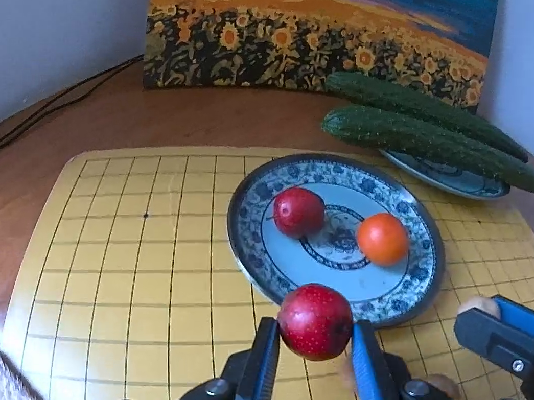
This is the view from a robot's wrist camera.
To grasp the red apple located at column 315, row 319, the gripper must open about 29 millimeters.
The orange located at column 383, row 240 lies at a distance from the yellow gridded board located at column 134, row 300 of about 150 millimeters.
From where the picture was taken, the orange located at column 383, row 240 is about 184 millimeters away.
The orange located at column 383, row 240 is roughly 30 millimeters across.
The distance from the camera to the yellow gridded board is 154 millimeters.
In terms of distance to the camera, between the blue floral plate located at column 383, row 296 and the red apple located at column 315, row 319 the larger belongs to the blue floral plate.
